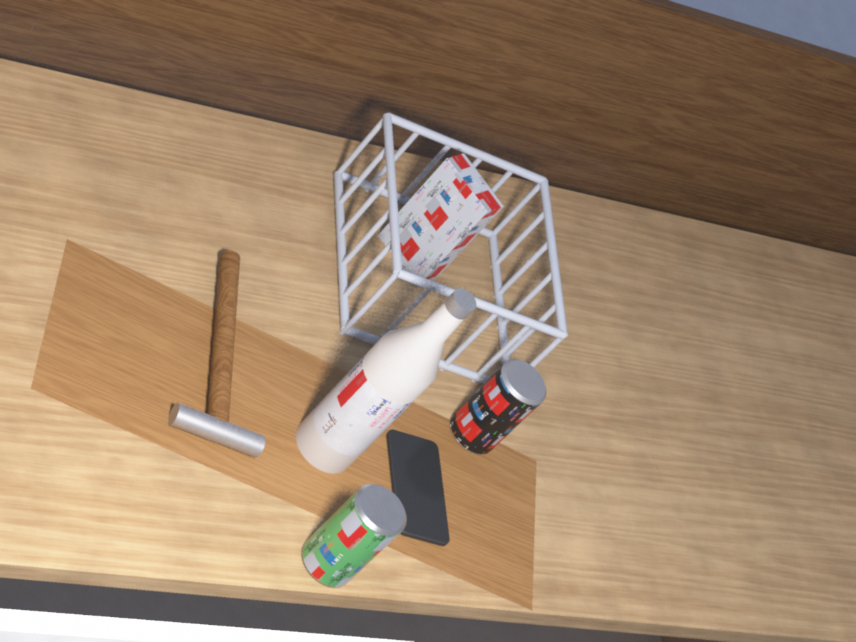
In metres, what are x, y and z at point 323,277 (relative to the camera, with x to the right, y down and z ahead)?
(-0.131, -0.054, 2.796)

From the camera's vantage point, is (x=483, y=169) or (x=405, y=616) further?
(x=405, y=616)

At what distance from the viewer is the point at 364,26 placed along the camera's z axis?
2910 mm

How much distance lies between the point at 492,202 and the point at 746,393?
0.57m

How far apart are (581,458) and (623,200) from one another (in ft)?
2.06

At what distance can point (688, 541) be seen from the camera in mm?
2895

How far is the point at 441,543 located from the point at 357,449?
159mm

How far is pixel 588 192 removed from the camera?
131.50 inches

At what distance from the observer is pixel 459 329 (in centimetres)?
288.5

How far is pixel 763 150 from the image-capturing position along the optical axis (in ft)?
11.01

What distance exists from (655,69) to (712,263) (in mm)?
332

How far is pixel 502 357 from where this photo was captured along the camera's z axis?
9.472ft

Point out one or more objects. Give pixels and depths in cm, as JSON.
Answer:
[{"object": "hammer", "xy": [221, 373], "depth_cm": 256.2}, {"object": "can", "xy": [354, 535], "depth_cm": 243.0}]

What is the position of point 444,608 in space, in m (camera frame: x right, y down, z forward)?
(0.019, 0.333, 2.591)

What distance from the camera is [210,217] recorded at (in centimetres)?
274.4

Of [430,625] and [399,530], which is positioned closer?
[399,530]

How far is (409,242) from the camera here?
2.87 m
